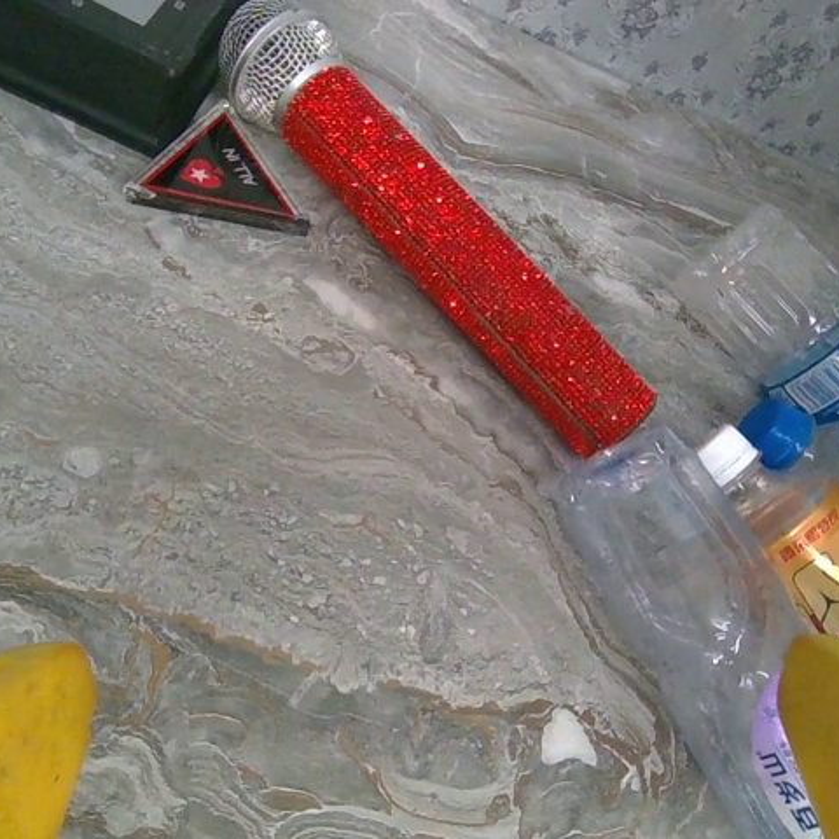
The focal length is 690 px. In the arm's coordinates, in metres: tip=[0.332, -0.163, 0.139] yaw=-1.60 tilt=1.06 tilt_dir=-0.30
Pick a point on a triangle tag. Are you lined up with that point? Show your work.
Triangle tag: at (210, 173)
Where the gripper would land, going straight down: (242, 760)
Error right in the image ≈ -0.044 m
Error up in the image ≈ 0.203 m
Image right, in the arm's axes = (cos(yaw), sin(yaw)) = (cos(-1.60), sin(-1.60)) = (-0.029, -1.000)
Image up, in the arm's axes = (-sin(yaw), cos(yaw)) = (1.000, -0.029)
Move = error right · image right + error up · image up = -0.044 · (-0.029, -1.000) + 0.203 · (1.000, -0.029) = (0.204, 0.038) m
New position = tip + move = (0.332, -0.163) + (0.204, 0.038) = (0.536, -0.125) m
Distance to move = √(0.204² + 0.038²) = 0.208 m
Lined up (within 0.02 m)? 0.208 ≥ 0.02, so no
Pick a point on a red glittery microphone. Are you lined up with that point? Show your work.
Red glittery microphone: at (292, 86)
Where the gripper would land, going straight down: (242, 760)
Error right in the image ≈ -0.022 m, after correcting for the viewing angle (in raw pixels, the point is right of the landing spot)
Error up in the image ≈ 0.232 m
Image right, in the arm's axes = (cos(yaw), sin(yaw)) = (cos(-1.60), sin(-1.60)) = (-0.029, -1.000)
Image up, in the arm's axes = (-sin(yaw), cos(yaw)) = (1.000, -0.029)
Move = error right · image right + error up · image up = -0.022 · (-0.029, -1.000) + 0.232 · (1.000, -0.029) = (0.233, 0.015) m
New position = tip + move = (0.332, -0.163) + (0.233, 0.015) = (0.565, -0.148) m
Distance to move = √(0.233² + 0.015²) = 0.233 m
Lined up (within 0.02 m)? 0.233 ≥ 0.02, so no
